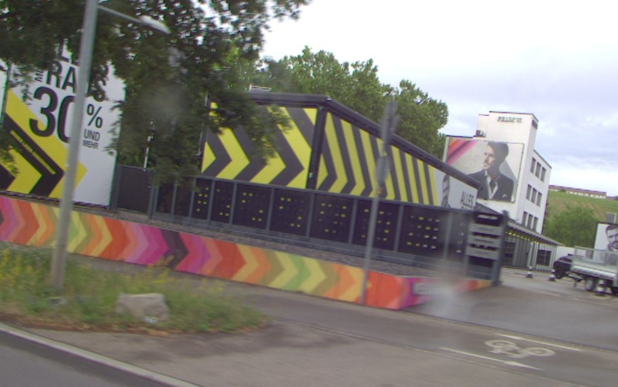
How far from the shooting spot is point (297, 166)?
2640cm

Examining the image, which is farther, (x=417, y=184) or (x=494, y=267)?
(x=417, y=184)

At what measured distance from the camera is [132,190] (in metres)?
25.6

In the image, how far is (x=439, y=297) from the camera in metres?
14.2

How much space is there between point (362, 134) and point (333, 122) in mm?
2778

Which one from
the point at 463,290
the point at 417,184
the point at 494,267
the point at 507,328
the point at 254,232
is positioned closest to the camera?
the point at 507,328

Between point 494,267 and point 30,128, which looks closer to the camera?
point 494,267

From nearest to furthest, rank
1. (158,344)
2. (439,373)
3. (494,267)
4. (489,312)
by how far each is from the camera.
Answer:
(439,373), (158,344), (489,312), (494,267)

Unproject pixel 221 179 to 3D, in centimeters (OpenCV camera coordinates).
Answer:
(-395, -55, 2843)

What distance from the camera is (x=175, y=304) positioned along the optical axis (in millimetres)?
9167

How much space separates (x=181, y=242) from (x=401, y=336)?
8.15 meters

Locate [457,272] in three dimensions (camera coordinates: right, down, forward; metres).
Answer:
(4.57, 2.32, 18.52)

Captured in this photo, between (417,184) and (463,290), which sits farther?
(417,184)

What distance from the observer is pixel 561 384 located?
7227 millimetres

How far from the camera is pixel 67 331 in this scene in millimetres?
8117

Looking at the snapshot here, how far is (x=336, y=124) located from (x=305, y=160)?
7.27ft

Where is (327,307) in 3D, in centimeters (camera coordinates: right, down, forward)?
(36, 216, 1193)

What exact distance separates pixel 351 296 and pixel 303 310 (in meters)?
2.12

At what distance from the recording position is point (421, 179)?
3645 centimetres

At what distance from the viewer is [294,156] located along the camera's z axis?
1047 inches

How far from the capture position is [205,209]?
23.6 metres

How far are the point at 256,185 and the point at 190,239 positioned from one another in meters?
6.81

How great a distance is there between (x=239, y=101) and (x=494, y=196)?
6539 centimetres
